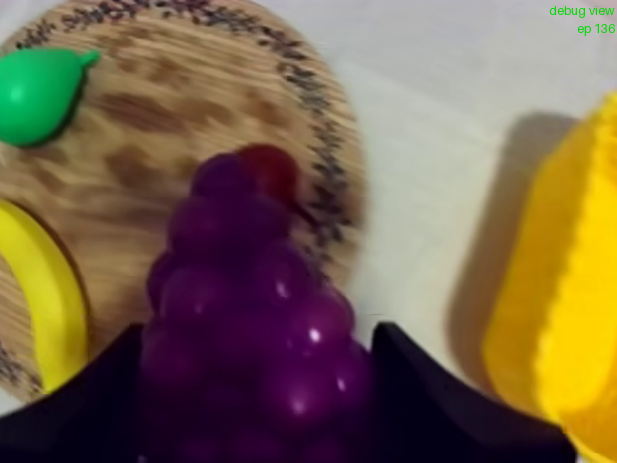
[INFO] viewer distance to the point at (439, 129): 0.320 metres
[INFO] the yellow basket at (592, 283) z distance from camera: 0.319 metres
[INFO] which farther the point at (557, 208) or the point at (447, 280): the point at (447, 280)
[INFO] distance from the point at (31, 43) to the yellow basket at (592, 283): 0.454 metres
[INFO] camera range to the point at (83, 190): 0.282 metres
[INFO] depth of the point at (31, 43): 0.285 metres
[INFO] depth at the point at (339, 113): 0.299 metres
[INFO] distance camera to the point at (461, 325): 0.302 metres
